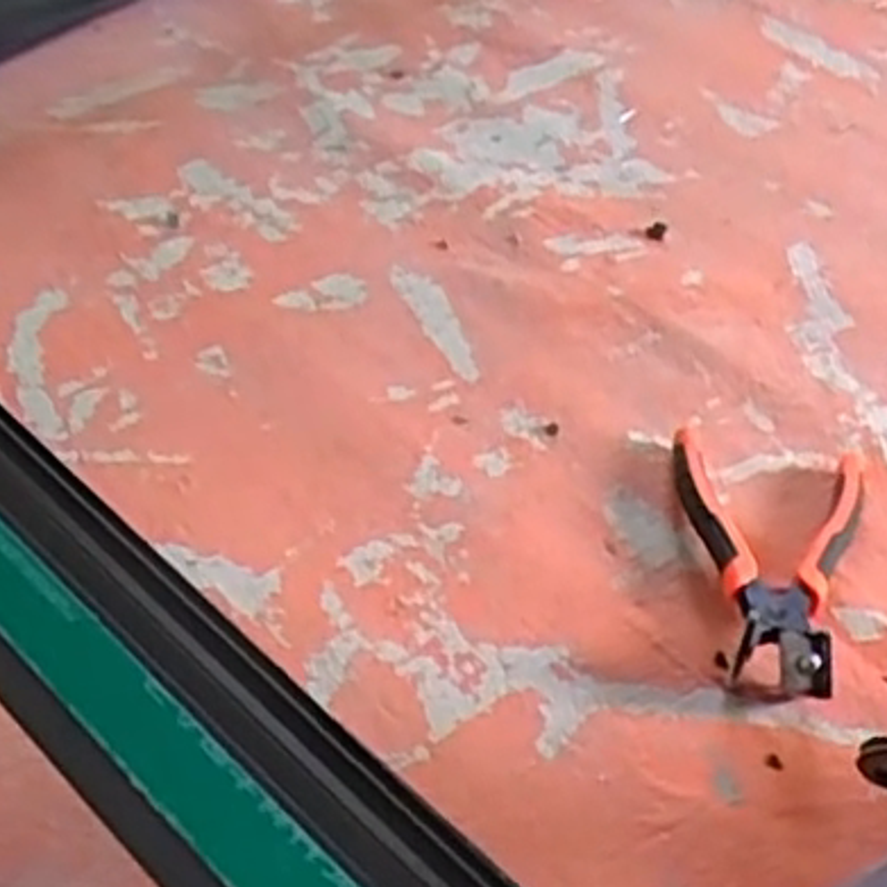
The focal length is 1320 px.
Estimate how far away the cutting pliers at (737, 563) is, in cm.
61.4
